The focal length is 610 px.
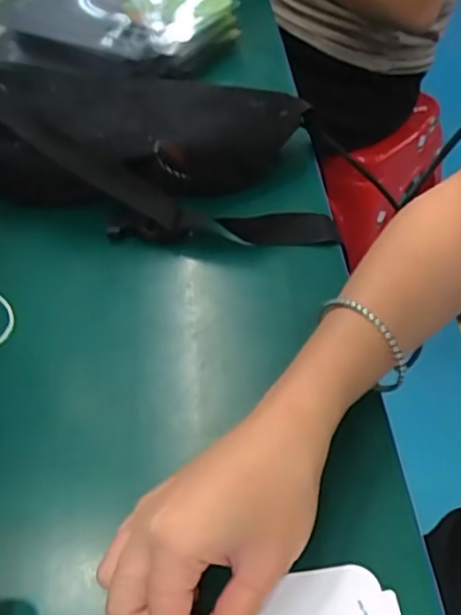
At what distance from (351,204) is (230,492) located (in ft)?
2.862

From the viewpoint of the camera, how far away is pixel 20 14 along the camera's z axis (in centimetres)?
63.6

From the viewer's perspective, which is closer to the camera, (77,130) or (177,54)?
(77,130)

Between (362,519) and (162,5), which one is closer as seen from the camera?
(362,519)

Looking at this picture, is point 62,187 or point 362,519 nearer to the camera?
point 362,519

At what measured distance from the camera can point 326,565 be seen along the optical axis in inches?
11.81

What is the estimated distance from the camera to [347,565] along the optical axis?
0.299m

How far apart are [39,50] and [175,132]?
23.2 cm

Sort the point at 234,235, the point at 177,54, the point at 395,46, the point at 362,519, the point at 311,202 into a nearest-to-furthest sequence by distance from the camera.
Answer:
the point at 362,519, the point at 234,235, the point at 311,202, the point at 177,54, the point at 395,46

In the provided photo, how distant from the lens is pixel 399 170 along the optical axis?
1.042m

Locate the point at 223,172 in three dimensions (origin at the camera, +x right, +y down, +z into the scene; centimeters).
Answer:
(-0.5, -11.0, 50.2)

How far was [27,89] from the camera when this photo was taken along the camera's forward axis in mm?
493

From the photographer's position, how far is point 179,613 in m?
0.254

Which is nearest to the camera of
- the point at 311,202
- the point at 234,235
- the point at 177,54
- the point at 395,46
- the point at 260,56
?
the point at 234,235

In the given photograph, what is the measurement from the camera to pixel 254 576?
26.0cm

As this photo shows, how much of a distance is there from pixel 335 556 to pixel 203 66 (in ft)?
1.657

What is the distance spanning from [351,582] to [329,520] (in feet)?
0.099

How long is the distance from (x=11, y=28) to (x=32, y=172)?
23.5 cm

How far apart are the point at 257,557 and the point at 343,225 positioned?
0.904 metres

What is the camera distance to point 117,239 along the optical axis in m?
0.469

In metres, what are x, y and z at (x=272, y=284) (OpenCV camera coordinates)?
(0.031, -0.017, 0.445)

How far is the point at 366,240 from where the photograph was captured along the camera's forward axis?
1.100 metres

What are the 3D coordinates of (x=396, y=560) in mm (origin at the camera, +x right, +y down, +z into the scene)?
(82, 125, 298)
